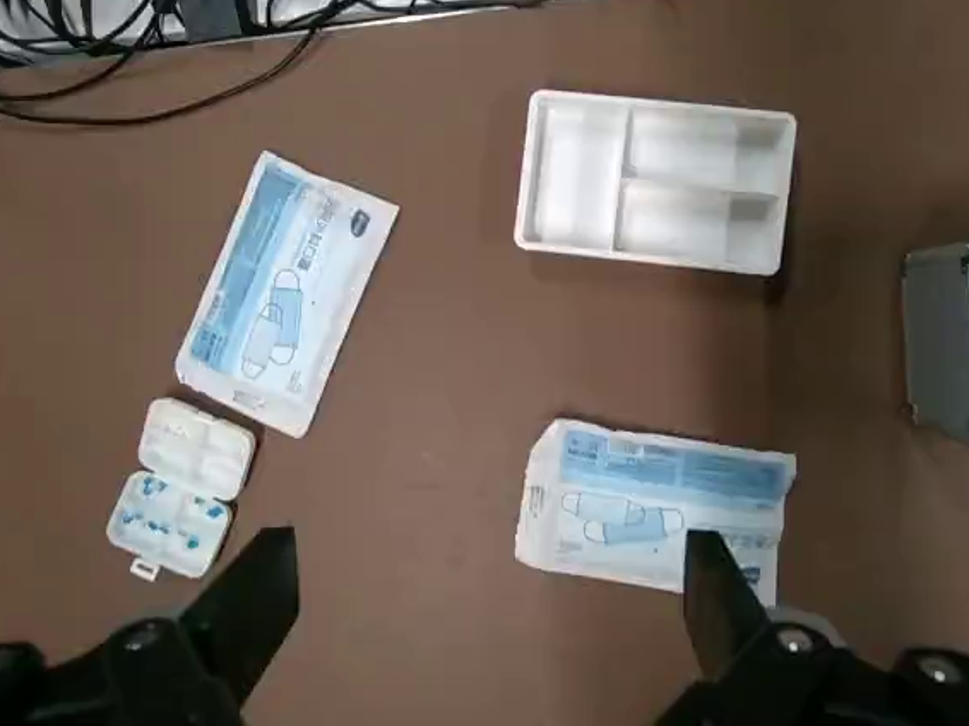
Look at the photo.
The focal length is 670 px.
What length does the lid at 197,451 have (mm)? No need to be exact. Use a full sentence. At full length, the lid at 197,451 measures close to 112mm.
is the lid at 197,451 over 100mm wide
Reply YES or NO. NO
